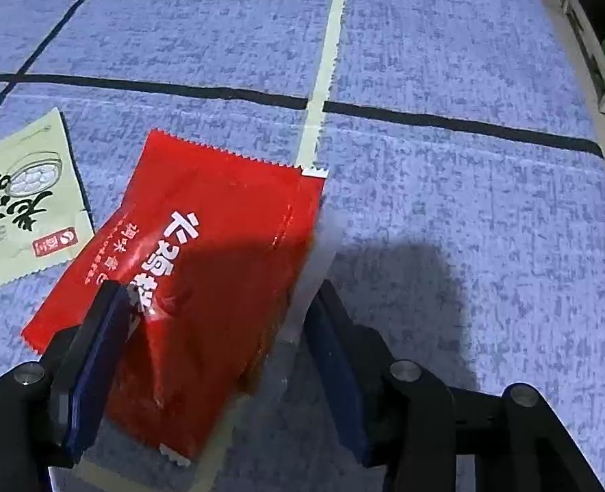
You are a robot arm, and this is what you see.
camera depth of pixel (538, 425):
7 centimetres.
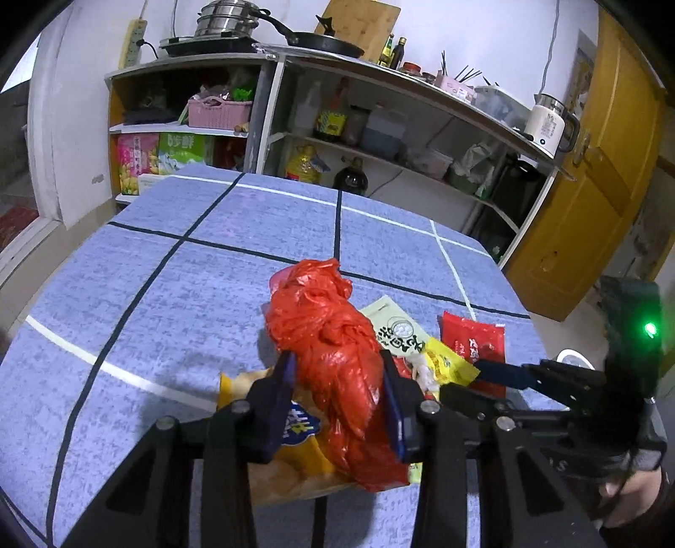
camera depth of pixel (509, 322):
28 centimetres.
